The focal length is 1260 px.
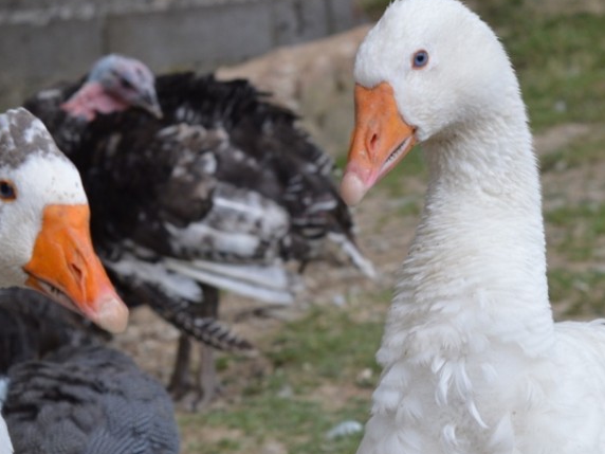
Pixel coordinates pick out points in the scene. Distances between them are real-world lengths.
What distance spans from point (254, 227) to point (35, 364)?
5.08ft

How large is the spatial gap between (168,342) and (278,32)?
13.7 ft

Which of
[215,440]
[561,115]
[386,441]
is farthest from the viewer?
[561,115]

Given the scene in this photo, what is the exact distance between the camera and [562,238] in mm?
6910

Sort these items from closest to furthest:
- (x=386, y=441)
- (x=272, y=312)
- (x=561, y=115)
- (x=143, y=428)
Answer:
(x=386, y=441)
(x=143, y=428)
(x=272, y=312)
(x=561, y=115)

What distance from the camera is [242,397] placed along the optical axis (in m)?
5.53

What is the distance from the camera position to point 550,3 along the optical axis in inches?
438

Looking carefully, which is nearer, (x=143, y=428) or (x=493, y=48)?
(x=493, y=48)

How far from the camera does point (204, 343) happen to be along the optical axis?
5343mm

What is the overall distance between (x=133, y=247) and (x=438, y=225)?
2.69m

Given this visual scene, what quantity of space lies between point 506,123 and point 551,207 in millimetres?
4643

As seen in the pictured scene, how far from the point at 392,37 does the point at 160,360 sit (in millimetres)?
3672

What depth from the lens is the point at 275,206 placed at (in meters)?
5.56

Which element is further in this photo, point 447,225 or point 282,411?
point 282,411

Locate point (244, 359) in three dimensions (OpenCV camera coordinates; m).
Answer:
(-0.28, 0.63, 6.02)

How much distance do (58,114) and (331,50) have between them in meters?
3.36

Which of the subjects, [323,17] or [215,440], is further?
[323,17]

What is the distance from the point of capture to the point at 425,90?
270 centimetres

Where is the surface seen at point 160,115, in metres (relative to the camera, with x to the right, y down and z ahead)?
(-0.66, -0.51, 5.80)

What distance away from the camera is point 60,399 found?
3.99 metres

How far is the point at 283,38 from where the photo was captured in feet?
32.6

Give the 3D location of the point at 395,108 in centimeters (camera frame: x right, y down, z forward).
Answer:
(20, -25, 270)

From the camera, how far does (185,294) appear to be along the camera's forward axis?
5.32 metres
